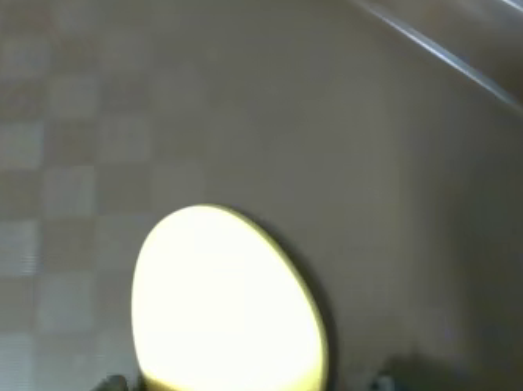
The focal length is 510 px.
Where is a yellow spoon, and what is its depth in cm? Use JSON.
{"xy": [229, 329], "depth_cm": 9.9}
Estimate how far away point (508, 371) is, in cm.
10.4
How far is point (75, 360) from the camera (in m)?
0.104
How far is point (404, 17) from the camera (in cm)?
13.0
